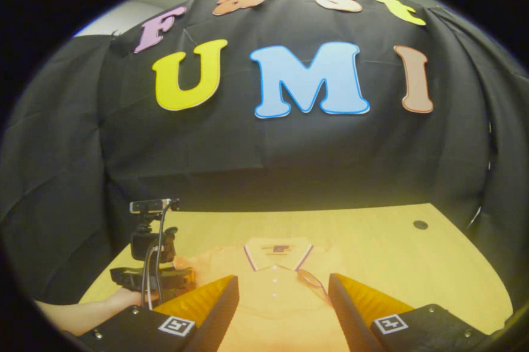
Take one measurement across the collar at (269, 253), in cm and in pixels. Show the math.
Real size ≈ 16.0 cm
Edge pixels: (245, 253), (308, 253)
Apparent size = 308 − 245 = 63 px
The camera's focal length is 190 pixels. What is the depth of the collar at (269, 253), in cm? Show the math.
Distance = focal length × real size ÷ apparent size = 190 × 16.0 ÷ 63 = 48.3 cm
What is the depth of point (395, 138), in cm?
52.5
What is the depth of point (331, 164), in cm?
58.9
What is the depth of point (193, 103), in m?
0.533
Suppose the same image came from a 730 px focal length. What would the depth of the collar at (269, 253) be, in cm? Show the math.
Distance = focal length × real size ÷ apparent size = 730 × 16.0 ÷ 63 = 185.4 cm
